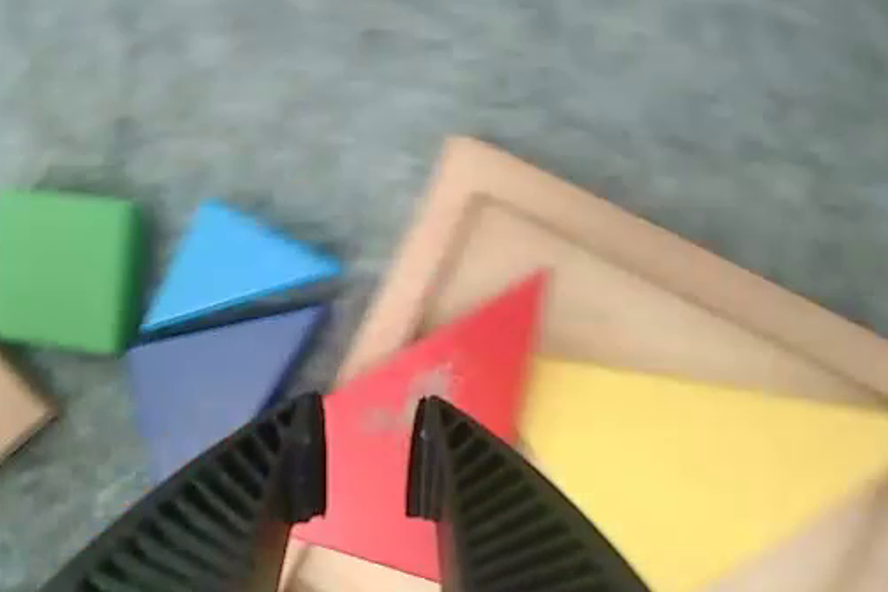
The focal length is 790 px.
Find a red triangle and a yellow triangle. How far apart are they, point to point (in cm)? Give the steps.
Red triangle: at (471, 365), depth ~ 16.1 cm
Yellow triangle: at (695, 476), depth ~ 16.2 cm
Gap in the image plane ~ 5.1 cm
Depth gap = 16.2 - 16.1 = 0.1 cm
Total distance = sqrt(gap in the image plane**2 + depth gap**2) = sqrt(5.1**2 + 0.1**2) = 5.1 cm
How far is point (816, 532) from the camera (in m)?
0.16
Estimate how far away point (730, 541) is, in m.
0.16
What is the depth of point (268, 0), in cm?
18.1
